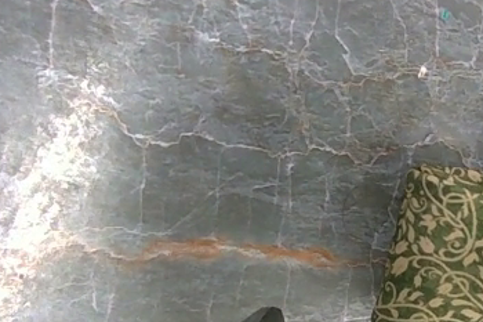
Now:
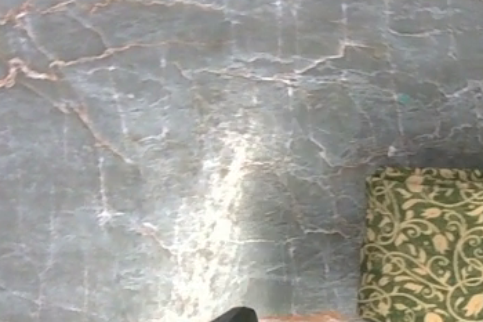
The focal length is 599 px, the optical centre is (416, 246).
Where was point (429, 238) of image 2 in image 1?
moved
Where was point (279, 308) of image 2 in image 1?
[262, 237]
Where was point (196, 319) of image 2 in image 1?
[154, 236]
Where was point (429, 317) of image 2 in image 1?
moved
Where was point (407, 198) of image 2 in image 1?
moved
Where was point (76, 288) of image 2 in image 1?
out of view
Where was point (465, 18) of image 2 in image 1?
out of view
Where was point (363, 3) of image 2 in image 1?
out of view
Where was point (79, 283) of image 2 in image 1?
out of view
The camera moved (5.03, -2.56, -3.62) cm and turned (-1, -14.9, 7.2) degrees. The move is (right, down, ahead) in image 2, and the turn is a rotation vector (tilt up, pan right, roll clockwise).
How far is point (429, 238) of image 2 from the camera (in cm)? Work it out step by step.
Match in image 1: it moved, so can't triangulate
Depth ~ 18.0 cm
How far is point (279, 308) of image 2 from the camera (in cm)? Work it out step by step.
Match in image 1: (262, 237)
Lens distortion: small
Corrected for the turn = (262, 237) rotated by (1, 14.9, -7.2) degrees = (420, 236)
Disparity in x = 420 - 279 = 141 px
Pixels from centre = 420 - 416 = 4 px
Depth = (focal length * move right - pixels from centre * move ahead) / disparity = (599 * 5.03 - 4 * (-3.62)) / 141 = (3012.97 - (-14.48)) / 141 = 3027.45 / 141 = 21.5 cm
